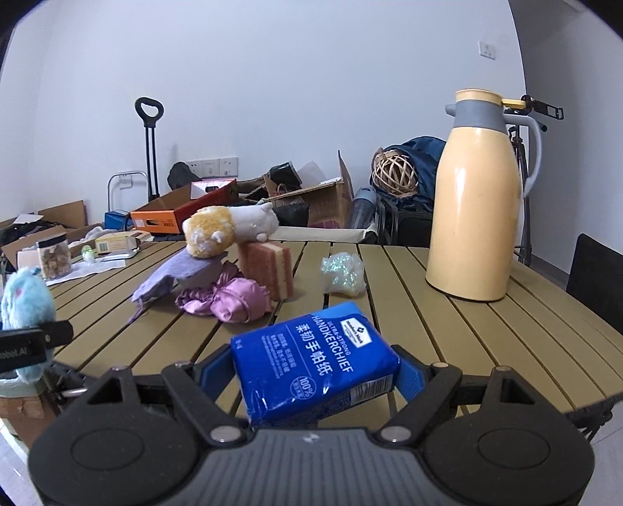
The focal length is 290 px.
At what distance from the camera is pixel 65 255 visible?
47.6 centimetres

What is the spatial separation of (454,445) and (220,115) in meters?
1.382

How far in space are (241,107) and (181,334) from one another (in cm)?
115.8

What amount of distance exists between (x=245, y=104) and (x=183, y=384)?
1.314 m

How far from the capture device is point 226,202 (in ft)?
3.083

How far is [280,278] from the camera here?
0.369 metres

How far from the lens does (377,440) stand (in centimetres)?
5.6

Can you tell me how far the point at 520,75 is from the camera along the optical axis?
2.935 ft

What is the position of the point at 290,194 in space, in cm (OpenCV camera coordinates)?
(-6.5, -24.8, 80.3)

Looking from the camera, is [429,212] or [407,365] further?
[429,212]

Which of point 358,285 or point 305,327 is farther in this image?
point 358,285

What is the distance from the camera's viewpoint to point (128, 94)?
104.5cm

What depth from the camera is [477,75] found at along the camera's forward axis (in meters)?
0.943

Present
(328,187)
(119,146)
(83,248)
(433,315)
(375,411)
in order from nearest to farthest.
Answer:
1. (375,411)
2. (433,315)
3. (83,248)
4. (328,187)
5. (119,146)

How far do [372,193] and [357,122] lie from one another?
0.474m

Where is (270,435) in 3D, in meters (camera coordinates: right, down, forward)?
(-0.009, 0.033, 0.056)

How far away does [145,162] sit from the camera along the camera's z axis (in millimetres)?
1174

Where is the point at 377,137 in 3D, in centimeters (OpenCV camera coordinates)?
(27.2, -60.6, 110.2)

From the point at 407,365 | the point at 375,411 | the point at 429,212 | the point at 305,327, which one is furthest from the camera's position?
the point at 429,212

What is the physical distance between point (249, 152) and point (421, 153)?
0.721 meters

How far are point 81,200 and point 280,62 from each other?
132.8cm

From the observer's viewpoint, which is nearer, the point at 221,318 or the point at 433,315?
the point at 221,318

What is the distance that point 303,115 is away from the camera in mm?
1092
